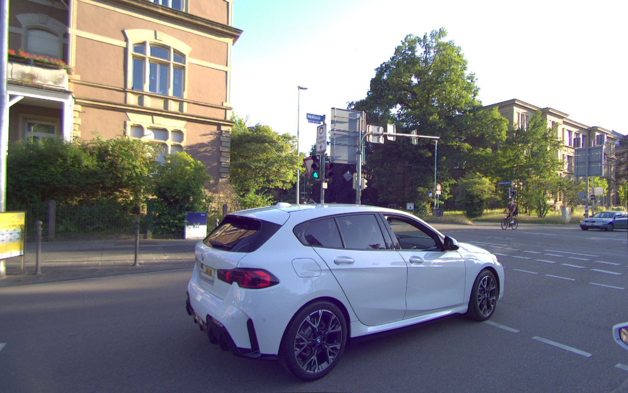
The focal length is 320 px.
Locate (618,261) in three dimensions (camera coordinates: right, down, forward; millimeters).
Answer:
(8145, 1628, 8679)

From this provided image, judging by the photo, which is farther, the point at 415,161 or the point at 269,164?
the point at 415,161

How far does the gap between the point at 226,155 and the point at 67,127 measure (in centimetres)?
719

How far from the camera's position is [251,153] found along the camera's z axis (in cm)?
1823

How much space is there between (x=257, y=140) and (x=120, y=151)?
25.5 ft

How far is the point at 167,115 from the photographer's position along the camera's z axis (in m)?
16.7

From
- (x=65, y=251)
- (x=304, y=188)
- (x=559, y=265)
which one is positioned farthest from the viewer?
(x=304, y=188)

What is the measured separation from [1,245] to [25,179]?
6.18 meters

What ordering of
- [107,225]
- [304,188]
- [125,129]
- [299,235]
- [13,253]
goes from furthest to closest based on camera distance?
[304,188] → [125,129] → [107,225] → [13,253] → [299,235]

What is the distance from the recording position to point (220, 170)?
18108mm

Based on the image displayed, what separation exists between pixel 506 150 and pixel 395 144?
13.7 metres

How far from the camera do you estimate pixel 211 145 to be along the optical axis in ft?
58.6

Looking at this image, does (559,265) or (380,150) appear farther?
(380,150)

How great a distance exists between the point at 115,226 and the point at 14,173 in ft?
11.3

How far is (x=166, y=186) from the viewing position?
39.9 feet

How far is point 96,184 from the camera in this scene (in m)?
13.0

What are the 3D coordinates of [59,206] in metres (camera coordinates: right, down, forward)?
(-9.33, 0.26, 11.67)

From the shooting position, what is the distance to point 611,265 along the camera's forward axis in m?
8.09

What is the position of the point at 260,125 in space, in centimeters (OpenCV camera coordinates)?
(-335, -418, 1920)

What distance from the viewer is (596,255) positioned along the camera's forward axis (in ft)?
31.4

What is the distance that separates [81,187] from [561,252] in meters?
16.8

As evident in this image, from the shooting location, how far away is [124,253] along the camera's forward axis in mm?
8682

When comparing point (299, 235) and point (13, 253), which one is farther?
point (13, 253)
